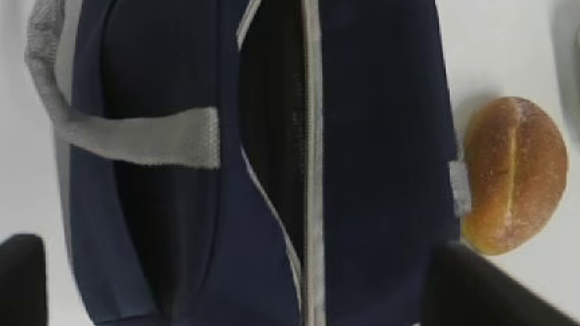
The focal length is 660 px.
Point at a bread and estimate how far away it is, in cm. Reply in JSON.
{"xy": [513, 173], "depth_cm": 44.0}
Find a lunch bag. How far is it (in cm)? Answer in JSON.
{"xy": [269, 95], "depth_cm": 27.3}
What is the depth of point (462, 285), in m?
0.10
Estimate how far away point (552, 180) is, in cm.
44.5
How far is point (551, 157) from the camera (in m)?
0.45
